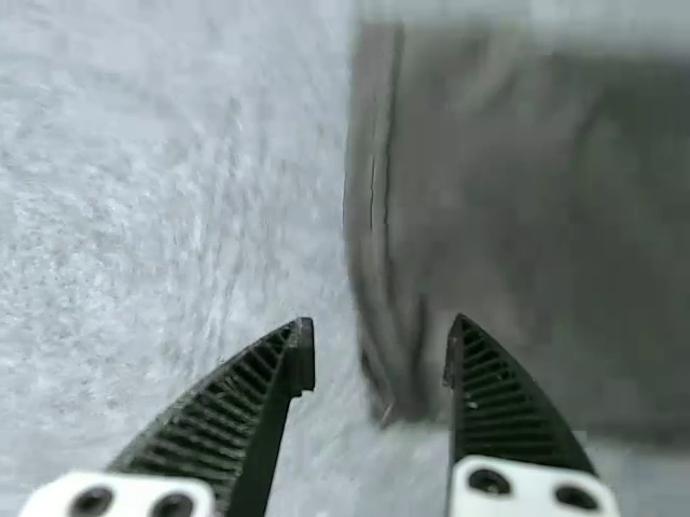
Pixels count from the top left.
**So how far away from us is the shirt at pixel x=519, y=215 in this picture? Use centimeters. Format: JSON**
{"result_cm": 20.2}

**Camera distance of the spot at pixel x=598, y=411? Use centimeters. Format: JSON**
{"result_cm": 20.8}

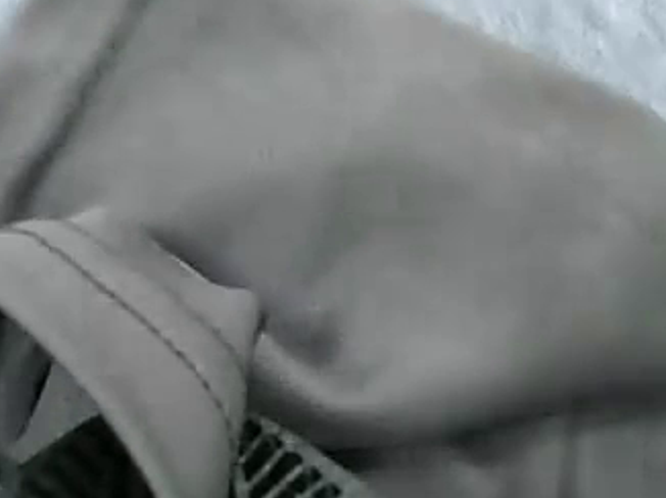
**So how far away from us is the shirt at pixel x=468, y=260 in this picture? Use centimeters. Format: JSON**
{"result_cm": 15.9}

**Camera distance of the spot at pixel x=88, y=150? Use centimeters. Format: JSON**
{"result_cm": 15.5}

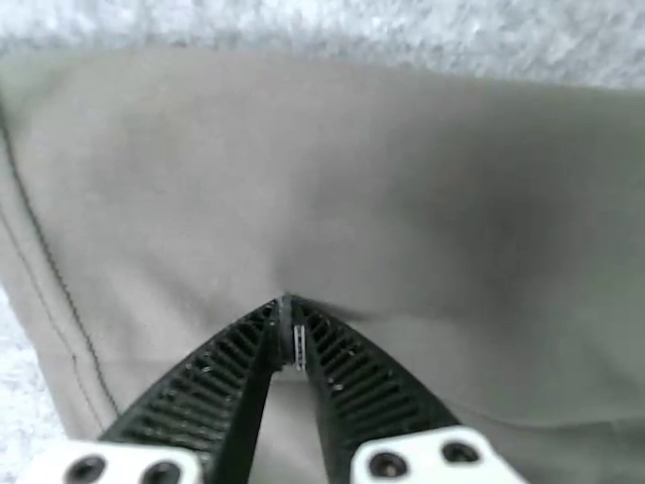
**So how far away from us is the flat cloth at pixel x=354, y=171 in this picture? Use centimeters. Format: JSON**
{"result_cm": 13.1}

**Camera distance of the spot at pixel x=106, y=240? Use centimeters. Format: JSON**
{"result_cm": 13.8}

